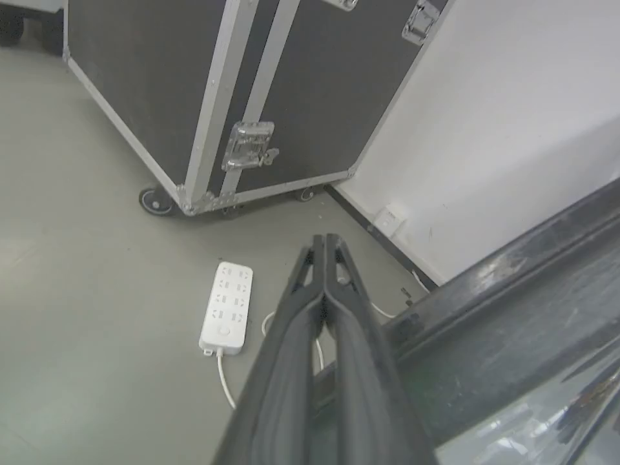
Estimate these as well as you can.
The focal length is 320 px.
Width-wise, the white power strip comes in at 9.6cm.
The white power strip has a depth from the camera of 76.7cm.
